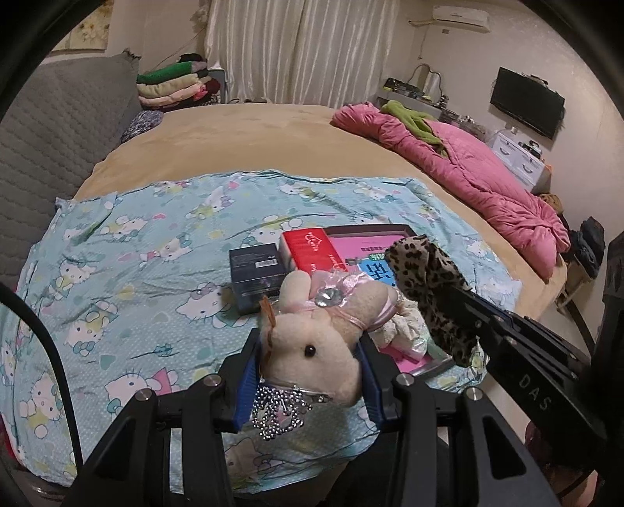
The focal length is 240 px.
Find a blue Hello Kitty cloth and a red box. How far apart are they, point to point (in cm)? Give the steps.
Blue Hello Kitty cloth: at (126, 277), depth: about 33.8 cm
Red box: at (306, 250), depth: about 32.9 cm
Offset in the image plane: about 32.6 cm
Depth offset = 33.8 - 32.9 = 0.9 cm
Distance = sqrt(offset in the image plane^2 + depth offset^2) = sqrt(32.6^2 + 0.9^2) = 32.6 cm
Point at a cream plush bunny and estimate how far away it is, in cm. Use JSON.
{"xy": [311, 338], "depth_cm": 9.3}
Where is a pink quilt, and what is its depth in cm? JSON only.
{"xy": [473, 173], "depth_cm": 77.2}
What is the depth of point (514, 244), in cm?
61.3
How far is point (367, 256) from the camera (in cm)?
45.7
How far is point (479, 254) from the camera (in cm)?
52.9
